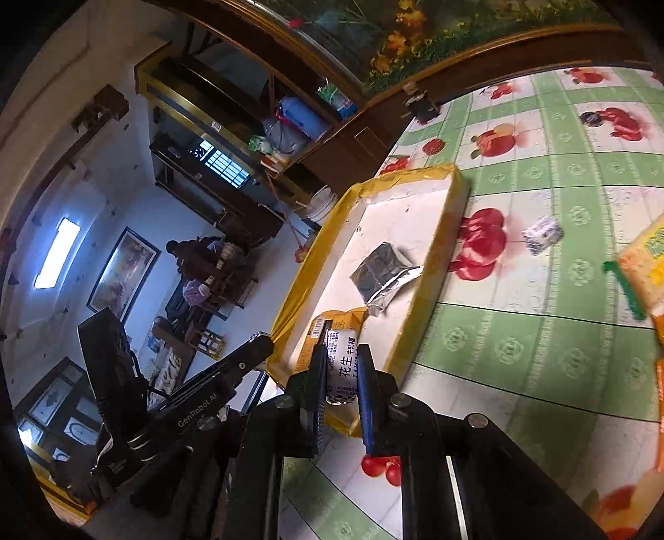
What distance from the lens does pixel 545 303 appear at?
0.468 ft

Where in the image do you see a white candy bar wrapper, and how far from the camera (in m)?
(342, 364), 0.109 m

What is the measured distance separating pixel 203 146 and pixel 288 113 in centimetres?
308.5

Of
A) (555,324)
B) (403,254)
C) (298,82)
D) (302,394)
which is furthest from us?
(298,82)

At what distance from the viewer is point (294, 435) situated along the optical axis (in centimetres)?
6.5

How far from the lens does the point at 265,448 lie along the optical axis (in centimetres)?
5.3

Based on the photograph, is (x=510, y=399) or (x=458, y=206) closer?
(x=510, y=399)

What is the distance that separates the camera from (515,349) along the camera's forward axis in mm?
146

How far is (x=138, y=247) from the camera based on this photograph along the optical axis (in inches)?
144.14

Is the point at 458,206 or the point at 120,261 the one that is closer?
the point at 458,206

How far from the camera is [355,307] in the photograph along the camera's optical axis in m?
0.299

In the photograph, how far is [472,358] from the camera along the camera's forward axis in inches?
6.65

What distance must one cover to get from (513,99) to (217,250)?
3.402m

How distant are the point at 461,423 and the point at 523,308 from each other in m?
0.139

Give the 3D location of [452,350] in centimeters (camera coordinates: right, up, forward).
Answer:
(9.0, -5.1, 18.6)

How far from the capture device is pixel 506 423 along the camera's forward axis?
4.83 inches

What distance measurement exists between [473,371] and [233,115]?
2338 millimetres

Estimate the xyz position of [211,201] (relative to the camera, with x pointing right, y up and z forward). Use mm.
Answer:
(-2294, 1521, 4017)
